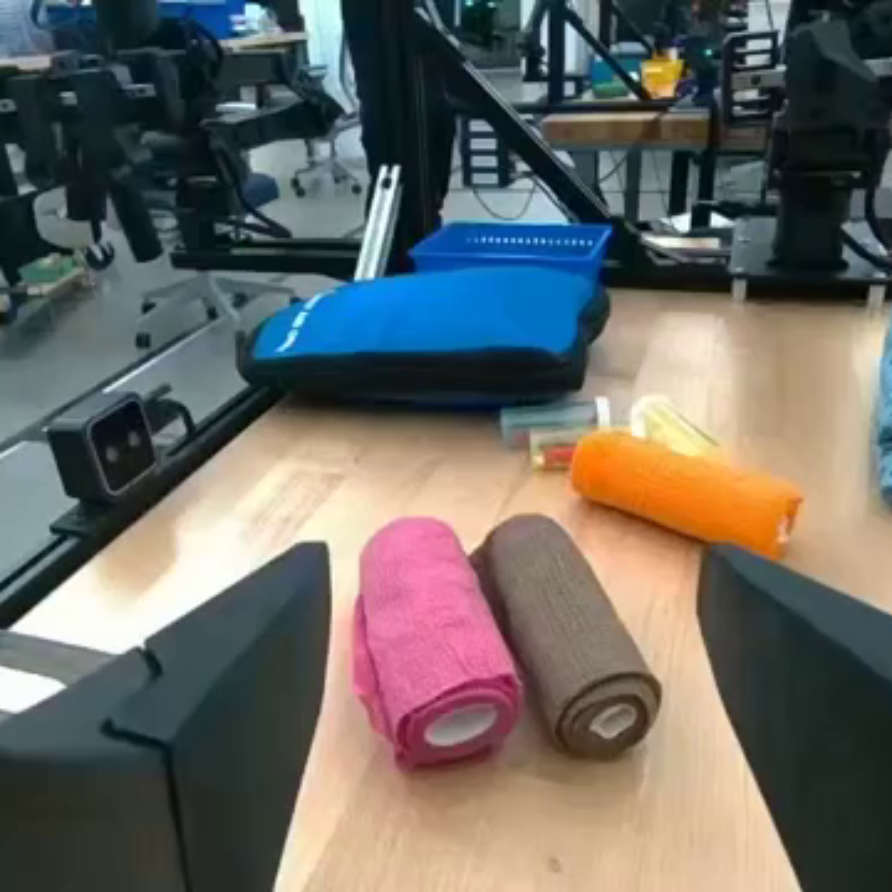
| side offset from the jaws to the brown textured roll at <593, 685> (millimetres; use signs: + is right) | +36 |
| the orange roll at <719, 504> ahead of fingertips along the gripper's axis (millimetres) | 234 |
| the blue pouch at <472, 335> distance along gripper axis (millimetres) | 390 |
| sideways offset of the orange roll at <719, 504> from fingertips (millimetres; positive means right) | +110 |
| the brown textured roll at <593, 685> vertical displacement from fingertip boresight, wrist camera (millimetres; use signs: + is down) | +111 |
